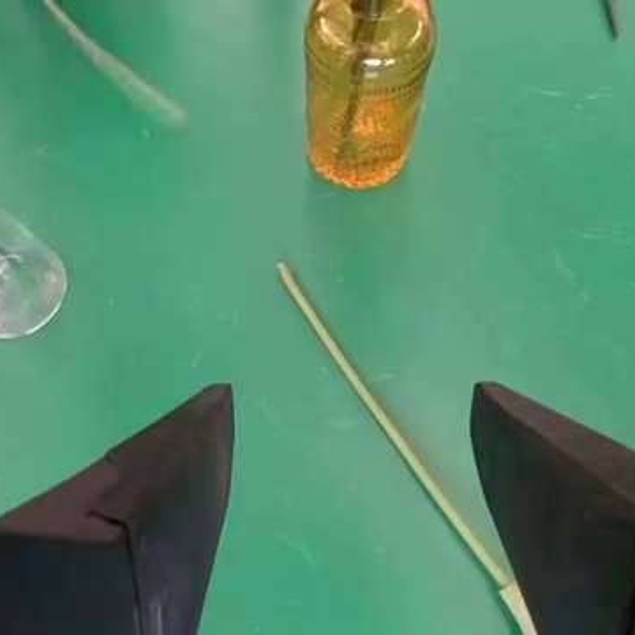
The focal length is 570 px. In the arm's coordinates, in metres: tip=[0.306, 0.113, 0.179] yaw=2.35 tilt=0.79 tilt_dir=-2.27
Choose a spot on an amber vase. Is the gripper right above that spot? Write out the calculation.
Amber vase: pixel (367, 92)
Where the gripper would land: (355, 507)
Offset right in the image ~ 0.012 m
Offset up in the image ~ 0.184 m
Image right, in the arm's axes = (cos(yaw), sin(yaw)) = (cos(2.35), sin(2.35)) = (-0.703, 0.711)
Image up, in the arm's axes = (-sin(yaw), cos(yaw)) = (-0.711, -0.703)
Move = offset right * image right + offset up * image up = 0.012 * (-0.703, 0.711) + 0.184 * (-0.711, -0.703) = (-0.139, -0.121) m
New position = tip + move = (0.306, 0.113) + (-0.139, -0.121) = (0.167, -0.008) m
Length of the move = sqrt((-0.139)**2 + (-0.121)**2) = 0.184 m
Lined up (within 0.02 m)? 0.184 >= 0.02, so no
